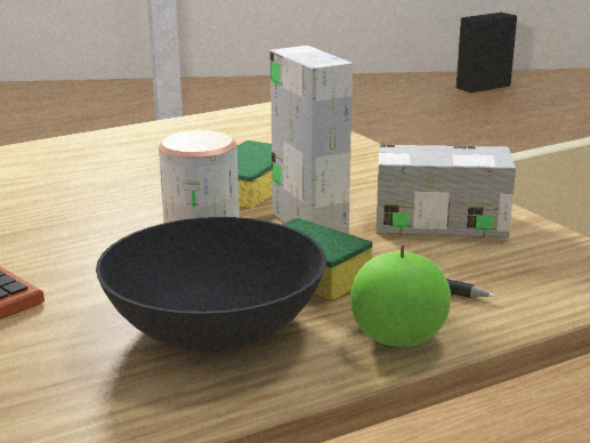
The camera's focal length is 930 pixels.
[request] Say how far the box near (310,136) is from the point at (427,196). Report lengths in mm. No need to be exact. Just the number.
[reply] 135
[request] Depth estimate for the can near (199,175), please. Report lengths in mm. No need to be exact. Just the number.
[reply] 850
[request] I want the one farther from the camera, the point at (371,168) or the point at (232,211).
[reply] point at (371,168)
